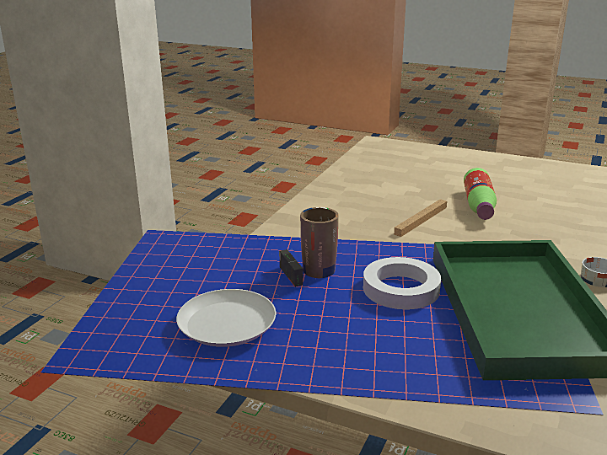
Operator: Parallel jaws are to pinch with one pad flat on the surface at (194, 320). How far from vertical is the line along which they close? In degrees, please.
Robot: approx. 1°
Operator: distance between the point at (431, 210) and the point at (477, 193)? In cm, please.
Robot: approx. 9.1 centimetres
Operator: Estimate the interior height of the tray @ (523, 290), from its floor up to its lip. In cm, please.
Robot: approx. 2.5 centimetres
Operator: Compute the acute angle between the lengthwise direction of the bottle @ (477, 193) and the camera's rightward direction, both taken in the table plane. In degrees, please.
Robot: approx. 83°
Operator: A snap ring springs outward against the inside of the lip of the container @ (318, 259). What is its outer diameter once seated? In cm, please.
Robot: approx. 5.1 centimetres
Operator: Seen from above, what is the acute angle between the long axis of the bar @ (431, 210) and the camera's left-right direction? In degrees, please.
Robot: approx. 50°
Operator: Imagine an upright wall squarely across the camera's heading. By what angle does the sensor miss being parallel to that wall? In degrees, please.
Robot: approx. 26°
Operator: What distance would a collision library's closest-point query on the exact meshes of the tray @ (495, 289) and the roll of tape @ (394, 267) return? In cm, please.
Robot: approx. 0.9 centimetres
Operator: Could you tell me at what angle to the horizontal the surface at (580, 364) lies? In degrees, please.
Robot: approx. 90°
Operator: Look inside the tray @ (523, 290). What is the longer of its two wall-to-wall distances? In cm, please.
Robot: approx. 29.4 centimetres
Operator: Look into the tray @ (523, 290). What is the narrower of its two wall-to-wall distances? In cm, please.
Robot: approx. 17.4 centimetres
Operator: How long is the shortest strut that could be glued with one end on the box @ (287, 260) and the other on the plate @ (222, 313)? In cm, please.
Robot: approx. 7.0 centimetres
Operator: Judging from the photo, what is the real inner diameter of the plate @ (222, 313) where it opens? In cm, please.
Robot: approx. 13.3 centimetres
